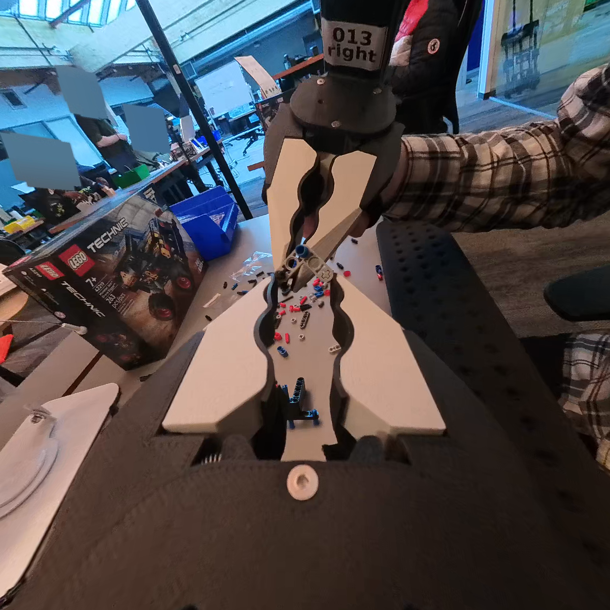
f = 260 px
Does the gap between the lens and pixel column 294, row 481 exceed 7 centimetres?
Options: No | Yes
No
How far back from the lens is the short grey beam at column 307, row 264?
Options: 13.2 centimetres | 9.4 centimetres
13.2 centimetres
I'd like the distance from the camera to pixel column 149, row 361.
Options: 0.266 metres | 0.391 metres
0.391 metres
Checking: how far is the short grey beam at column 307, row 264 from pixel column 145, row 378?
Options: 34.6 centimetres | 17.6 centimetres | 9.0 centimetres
34.6 centimetres
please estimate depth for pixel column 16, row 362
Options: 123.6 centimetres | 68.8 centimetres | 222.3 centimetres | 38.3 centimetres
222.3 centimetres
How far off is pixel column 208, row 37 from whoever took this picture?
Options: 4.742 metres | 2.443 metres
4.742 metres
